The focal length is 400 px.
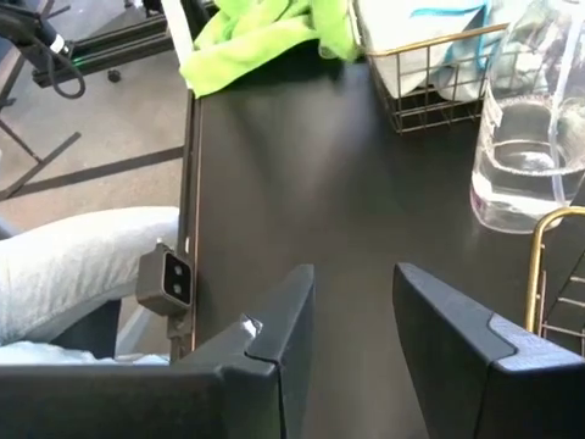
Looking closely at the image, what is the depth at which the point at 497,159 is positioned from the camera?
0.882 feet

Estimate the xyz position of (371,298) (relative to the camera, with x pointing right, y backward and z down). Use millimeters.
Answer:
(68, -336, 67)

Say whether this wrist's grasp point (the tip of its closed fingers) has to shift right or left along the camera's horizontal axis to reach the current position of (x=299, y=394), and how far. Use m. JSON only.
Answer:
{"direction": "left", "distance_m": 0.018}

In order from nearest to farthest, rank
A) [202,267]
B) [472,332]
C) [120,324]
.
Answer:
[472,332]
[202,267]
[120,324]

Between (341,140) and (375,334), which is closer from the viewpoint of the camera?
(375,334)

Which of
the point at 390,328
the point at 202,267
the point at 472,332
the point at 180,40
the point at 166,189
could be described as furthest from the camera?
the point at 166,189

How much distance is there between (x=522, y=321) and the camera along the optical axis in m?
0.291

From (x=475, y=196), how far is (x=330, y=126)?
19.2 centimetres

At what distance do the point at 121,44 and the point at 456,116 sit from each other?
1.811ft

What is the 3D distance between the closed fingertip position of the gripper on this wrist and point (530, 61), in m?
0.190

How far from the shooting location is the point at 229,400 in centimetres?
3.6

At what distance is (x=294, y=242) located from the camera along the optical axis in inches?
15.22

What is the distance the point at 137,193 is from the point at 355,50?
1421mm

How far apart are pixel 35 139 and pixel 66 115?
7.62 inches

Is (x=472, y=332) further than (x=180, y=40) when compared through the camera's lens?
No

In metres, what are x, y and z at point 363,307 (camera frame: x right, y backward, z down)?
(0.061, -0.333, 0.075)

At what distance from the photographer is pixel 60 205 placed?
1.801 meters

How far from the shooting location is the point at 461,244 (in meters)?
0.337

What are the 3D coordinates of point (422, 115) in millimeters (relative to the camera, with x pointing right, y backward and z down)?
(142, -424, -114)

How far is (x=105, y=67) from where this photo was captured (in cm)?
67.2

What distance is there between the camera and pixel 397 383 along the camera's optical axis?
11.64 inches

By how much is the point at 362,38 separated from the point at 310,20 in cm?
14.3

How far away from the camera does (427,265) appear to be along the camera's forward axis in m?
0.336

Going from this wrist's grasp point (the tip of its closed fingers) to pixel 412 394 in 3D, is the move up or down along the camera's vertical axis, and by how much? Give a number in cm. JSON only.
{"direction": "down", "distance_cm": 11.2}

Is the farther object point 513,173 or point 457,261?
point 457,261

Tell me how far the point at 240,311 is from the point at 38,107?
247.0 cm

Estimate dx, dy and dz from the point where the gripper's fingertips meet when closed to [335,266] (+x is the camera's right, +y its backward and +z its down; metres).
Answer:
(0.020, -0.253, 0.025)
